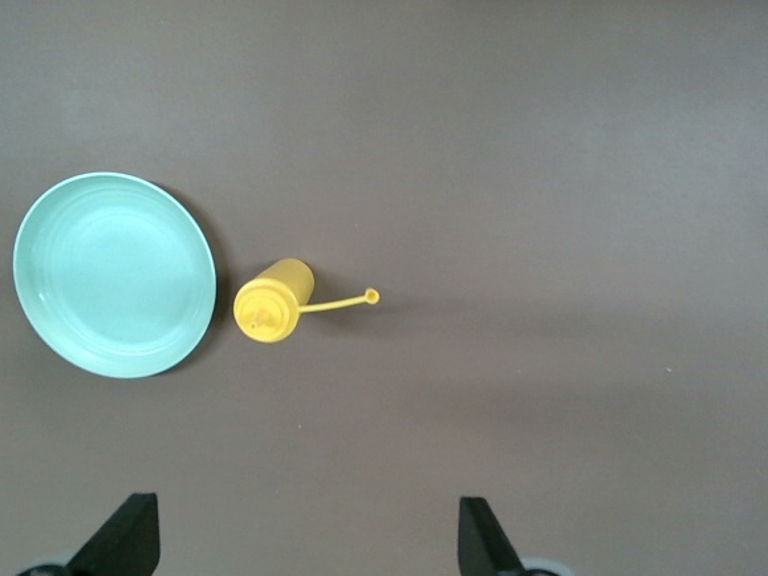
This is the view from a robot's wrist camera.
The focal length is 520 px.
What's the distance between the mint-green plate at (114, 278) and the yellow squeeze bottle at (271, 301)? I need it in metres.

0.237 metres

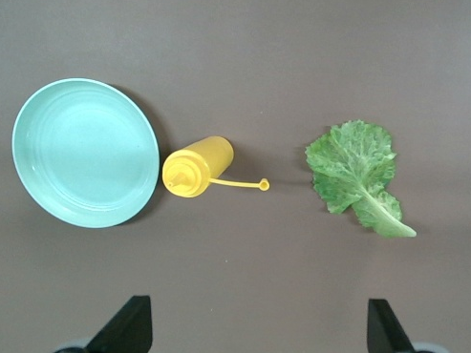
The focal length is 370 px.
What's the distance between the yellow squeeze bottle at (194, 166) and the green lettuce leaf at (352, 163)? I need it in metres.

0.209 metres

